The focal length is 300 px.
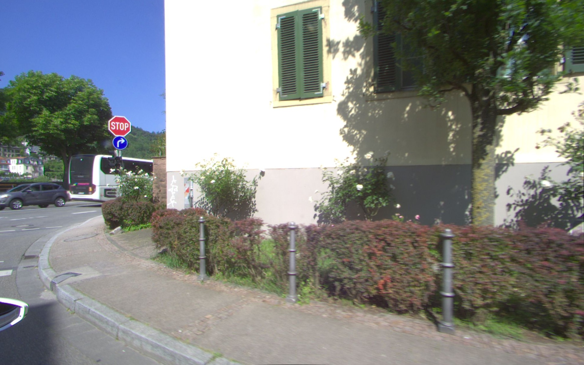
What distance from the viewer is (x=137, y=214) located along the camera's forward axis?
31.9 ft

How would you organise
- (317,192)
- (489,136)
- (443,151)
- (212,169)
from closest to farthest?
(489,136), (443,151), (317,192), (212,169)

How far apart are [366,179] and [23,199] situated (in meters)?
23.2

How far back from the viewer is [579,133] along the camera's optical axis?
4.83m

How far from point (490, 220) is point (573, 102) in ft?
9.80

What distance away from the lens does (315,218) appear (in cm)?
650

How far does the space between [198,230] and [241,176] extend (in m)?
2.15

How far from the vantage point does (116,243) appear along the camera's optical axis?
7542 millimetres

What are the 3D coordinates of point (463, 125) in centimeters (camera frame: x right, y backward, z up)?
(319, -558, 113)

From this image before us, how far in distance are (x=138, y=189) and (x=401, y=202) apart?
8711mm

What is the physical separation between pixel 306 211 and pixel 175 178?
3.62m

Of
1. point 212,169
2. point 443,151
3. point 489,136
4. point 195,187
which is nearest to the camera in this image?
point 489,136

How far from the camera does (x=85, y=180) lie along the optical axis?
780 inches

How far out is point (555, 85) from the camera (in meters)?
3.42

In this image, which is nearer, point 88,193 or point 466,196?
point 466,196

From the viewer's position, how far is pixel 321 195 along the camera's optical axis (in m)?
6.42

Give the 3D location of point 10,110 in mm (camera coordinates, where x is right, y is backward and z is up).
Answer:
(-30395, -32219, 8079)

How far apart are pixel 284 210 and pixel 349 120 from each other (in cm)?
235

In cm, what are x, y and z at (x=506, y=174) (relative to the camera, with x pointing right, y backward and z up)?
(384, -536, 24)

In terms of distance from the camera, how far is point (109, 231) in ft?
31.4

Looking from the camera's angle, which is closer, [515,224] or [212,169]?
[515,224]

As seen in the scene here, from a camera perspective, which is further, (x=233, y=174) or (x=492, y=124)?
(x=233, y=174)

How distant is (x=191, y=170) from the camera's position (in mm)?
7573
